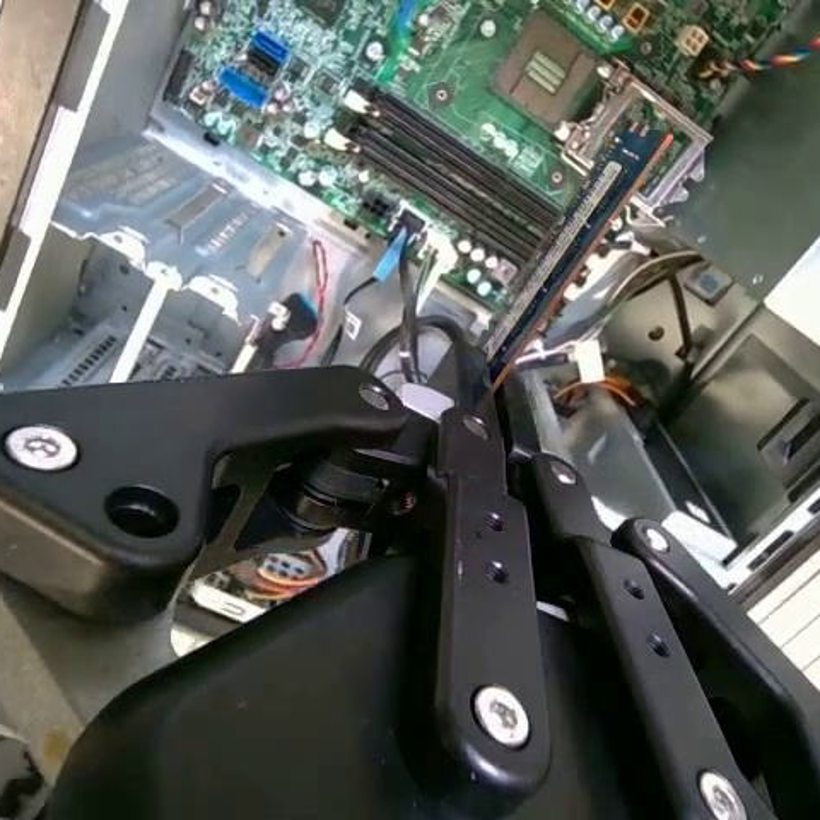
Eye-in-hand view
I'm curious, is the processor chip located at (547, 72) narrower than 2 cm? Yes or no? No
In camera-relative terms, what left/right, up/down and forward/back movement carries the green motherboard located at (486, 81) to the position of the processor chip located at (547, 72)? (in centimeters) Right by 3.1 cm, up by 0.4 cm and back by 0.1 cm
